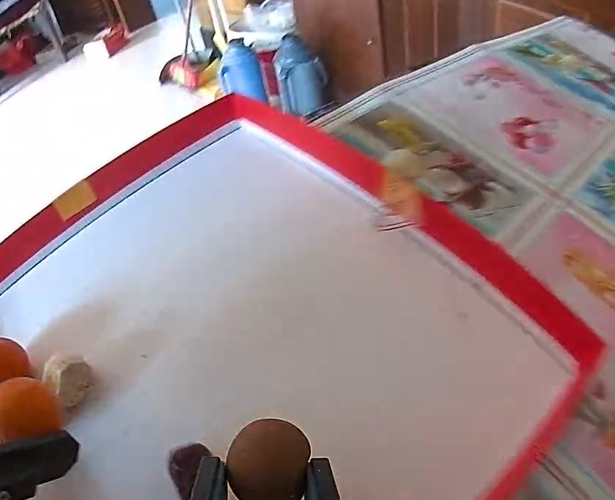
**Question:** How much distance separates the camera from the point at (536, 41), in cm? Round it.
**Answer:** approximately 41 centimeters

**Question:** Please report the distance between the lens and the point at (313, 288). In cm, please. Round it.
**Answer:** approximately 21 centimeters

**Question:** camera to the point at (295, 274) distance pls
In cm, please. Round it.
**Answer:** approximately 22 centimeters

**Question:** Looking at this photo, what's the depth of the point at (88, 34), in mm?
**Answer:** approximately 3312 millimeters

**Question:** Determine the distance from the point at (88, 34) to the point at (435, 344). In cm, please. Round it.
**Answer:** approximately 417 centimeters

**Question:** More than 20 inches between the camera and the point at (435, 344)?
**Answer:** no

